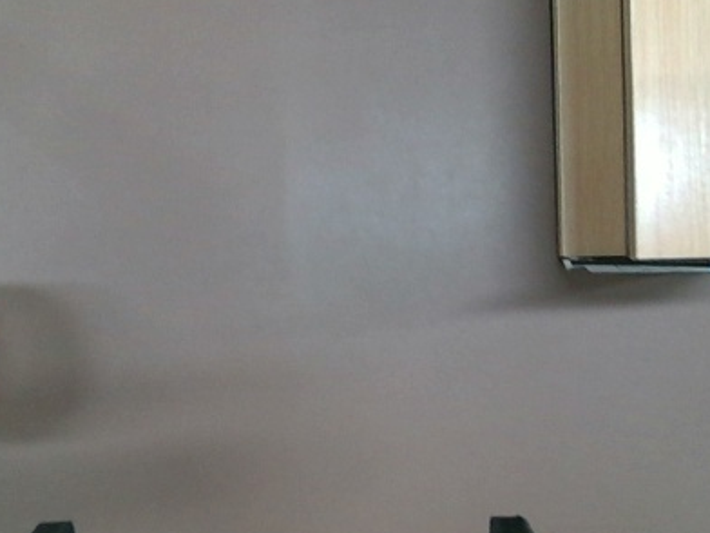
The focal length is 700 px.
Estimate how far from the lens the spot at x=183, y=524 is. Answer: About 0.646 meters
Tell me the distance between the camera and the spot at x=239, y=35. Answer: About 0.637 meters
From where this photo was taken, how far away is the spot at x=585, y=281? Answer: About 0.666 meters
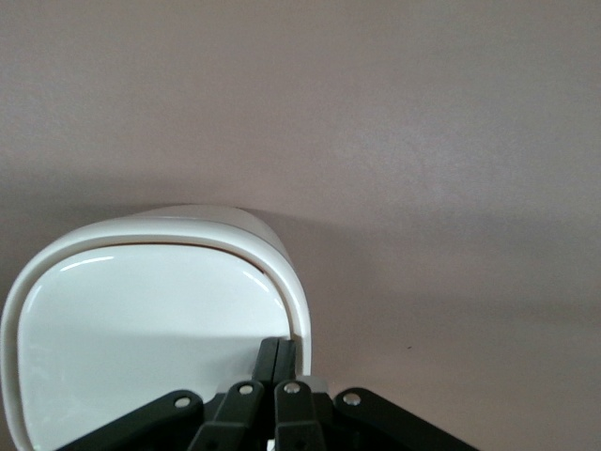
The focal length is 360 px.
Estimate how far from the lens the spot at x=313, y=381 is. Answer: About 0.132 meters
Tell me the distance between the camera and the spot at x=3, y=117. Answer: About 0.254 meters
From where this photo was taken, how far away is the spot at x=231, y=256? Answer: About 0.147 meters
